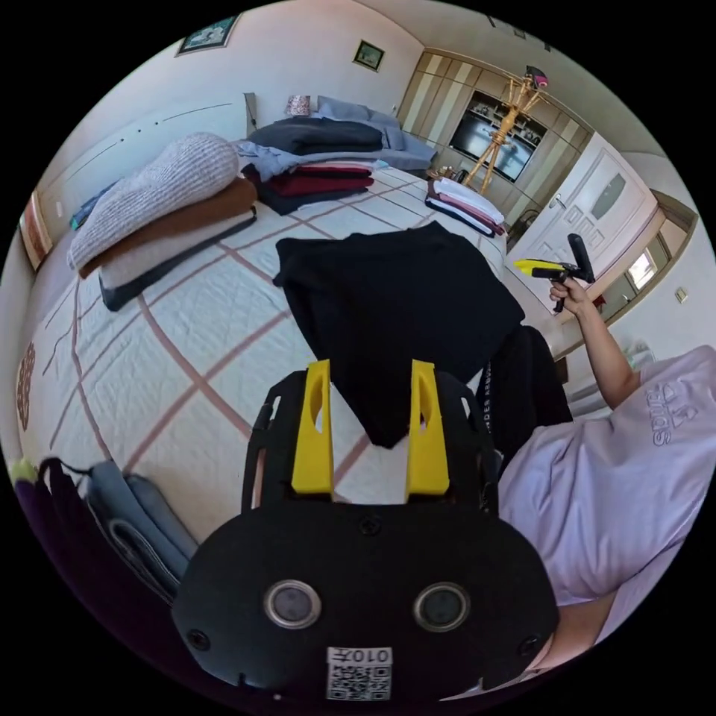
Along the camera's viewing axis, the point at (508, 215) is 88.3 inches out.
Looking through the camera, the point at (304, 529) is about 1.8 inches away.
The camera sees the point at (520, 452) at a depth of 11.8 inches.
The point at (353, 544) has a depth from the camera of 1.6 inches.
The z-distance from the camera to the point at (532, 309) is 65.4 inches.
